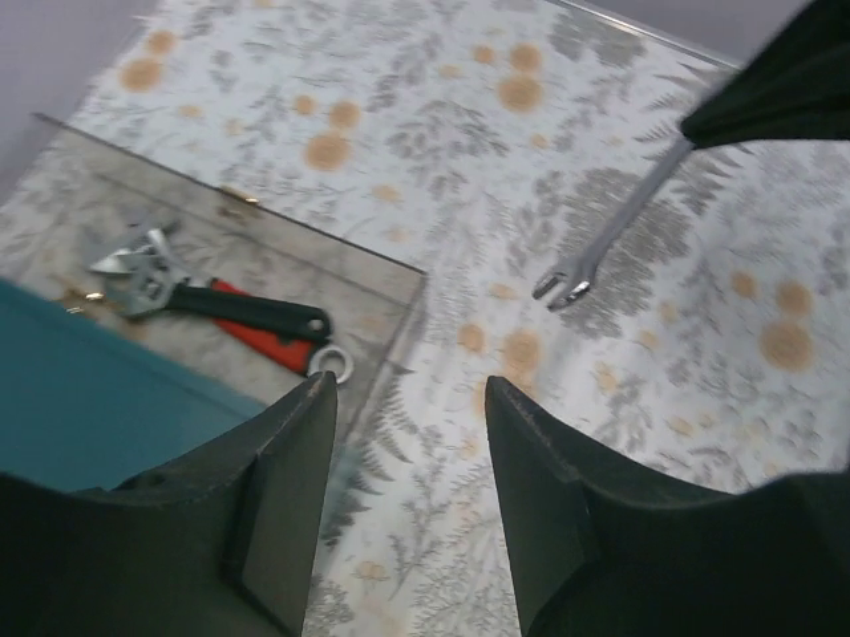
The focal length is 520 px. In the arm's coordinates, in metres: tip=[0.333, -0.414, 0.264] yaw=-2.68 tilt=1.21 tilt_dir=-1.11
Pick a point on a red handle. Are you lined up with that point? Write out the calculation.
Red handle: at (294, 354)
Going straight down, the gripper lands at: (414, 455)
Error right in the picture ≈ -0.089 m
Error up in the picture ≈ 0.071 m
Picture right, in the arm's axes = (cos(yaw), sin(yaw)) = (cos(-2.68), sin(-2.68)) = (-0.895, -0.445)
Picture up, in the arm's axes = (-sin(yaw), cos(yaw)) = (0.445, -0.895)
Move = error right × picture right + error up × picture up = -0.089 × (-0.895, -0.445) + 0.071 × (0.445, -0.895) = (0.111, -0.024) m
Target = tip + move = (0.333, -0.414) + (0.111, -0.024) = (0.444, -0.438) m
Length of the move = √(0.111² + (-0.024)²) = 0.114 m
Lined up (within 0.02 m)? 0.114 ≥ 0.02, so no
